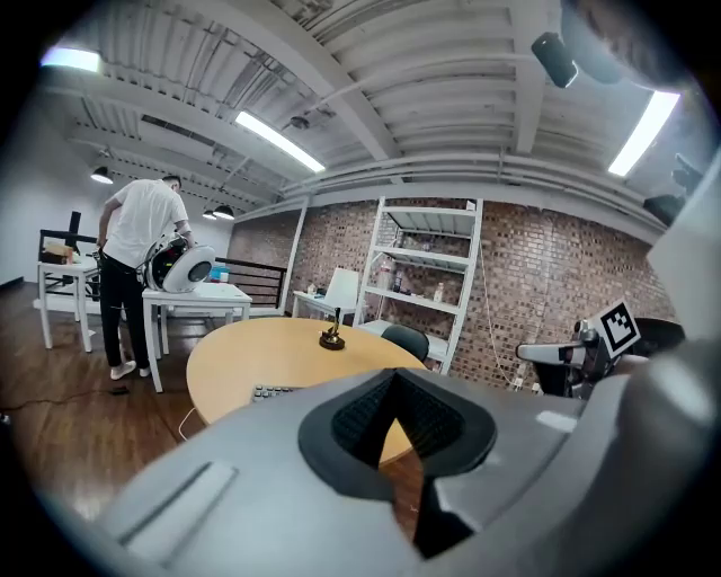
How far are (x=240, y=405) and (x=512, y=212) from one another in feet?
8.741

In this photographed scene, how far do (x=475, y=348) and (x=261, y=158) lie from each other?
406.8 cm

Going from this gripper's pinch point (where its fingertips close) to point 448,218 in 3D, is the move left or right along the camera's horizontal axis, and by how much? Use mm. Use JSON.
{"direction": "right", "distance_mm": 828}

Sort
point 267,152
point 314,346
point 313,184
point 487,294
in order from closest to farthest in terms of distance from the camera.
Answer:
point 314,346, point 487,294, point 267,152, point 313,184

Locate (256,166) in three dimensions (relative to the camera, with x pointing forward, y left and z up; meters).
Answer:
(2.746, 2.209, 2.473)

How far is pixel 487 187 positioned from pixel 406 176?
1.053 metres

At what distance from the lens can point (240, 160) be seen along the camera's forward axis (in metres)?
2.376

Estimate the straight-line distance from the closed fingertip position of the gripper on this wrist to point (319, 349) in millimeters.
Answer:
729

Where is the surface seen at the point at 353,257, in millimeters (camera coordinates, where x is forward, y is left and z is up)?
(2671, 163, 451)

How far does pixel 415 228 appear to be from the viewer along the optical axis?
2.073 meters

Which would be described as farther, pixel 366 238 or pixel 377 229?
pixel 366 238

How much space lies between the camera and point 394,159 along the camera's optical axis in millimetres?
1785

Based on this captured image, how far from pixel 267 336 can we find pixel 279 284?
9.630 feet

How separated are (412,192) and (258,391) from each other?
2.632 metres

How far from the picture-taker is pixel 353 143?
2.051m

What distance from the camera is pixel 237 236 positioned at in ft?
17.543

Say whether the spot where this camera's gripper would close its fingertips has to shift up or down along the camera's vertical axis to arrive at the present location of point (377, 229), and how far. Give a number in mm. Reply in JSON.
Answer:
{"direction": "up", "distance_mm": 639}

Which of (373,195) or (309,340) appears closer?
(309,340)

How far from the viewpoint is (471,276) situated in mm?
1246

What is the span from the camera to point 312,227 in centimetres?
324.0

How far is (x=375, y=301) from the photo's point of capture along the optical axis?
7.771 ft

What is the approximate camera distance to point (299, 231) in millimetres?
3291

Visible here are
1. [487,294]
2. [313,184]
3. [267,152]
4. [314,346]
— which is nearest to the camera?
[314,346]

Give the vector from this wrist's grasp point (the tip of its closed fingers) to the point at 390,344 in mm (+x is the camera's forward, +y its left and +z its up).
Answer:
(918, -160, -313)

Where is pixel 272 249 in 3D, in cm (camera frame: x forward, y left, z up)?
(396.8, 231.2, 92.0)

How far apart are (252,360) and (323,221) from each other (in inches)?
117.59

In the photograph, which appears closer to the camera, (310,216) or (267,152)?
(267,152)
